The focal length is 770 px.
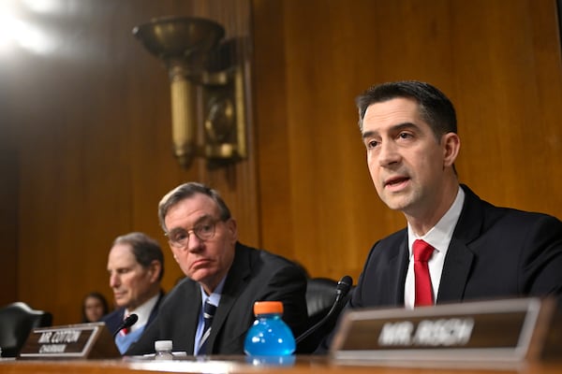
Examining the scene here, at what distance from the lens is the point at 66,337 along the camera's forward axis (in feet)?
6.31

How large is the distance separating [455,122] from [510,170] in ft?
4.34

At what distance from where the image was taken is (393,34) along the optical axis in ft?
13.5

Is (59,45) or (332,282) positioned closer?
(332,282)

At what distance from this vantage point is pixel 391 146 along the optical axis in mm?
2213

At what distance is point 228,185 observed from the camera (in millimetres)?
5051

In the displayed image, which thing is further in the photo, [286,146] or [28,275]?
[28,275]

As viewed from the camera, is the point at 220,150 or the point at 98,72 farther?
the point at 98,72

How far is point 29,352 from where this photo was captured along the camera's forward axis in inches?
80.1

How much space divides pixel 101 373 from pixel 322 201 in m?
3.01

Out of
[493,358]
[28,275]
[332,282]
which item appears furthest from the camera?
[28,275]

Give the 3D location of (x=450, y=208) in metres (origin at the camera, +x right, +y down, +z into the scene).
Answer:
(0.49, 0.06, 2.22)

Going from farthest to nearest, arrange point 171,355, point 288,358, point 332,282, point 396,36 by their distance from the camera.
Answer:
point 396,36 → point 332,282 → point 171,355 → point 288,358

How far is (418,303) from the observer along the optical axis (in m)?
2.14

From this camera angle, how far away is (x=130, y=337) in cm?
380

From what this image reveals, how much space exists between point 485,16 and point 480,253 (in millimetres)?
1938

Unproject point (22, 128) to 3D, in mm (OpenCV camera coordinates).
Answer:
(-2741, -622, 8133)

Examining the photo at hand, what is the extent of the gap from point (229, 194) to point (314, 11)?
4.26 ft

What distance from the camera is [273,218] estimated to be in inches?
188

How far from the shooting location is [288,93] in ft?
15.4

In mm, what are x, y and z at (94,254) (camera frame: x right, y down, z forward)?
(-1653, 601, 6773)

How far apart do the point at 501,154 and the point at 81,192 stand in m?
4.50

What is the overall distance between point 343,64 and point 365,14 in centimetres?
31
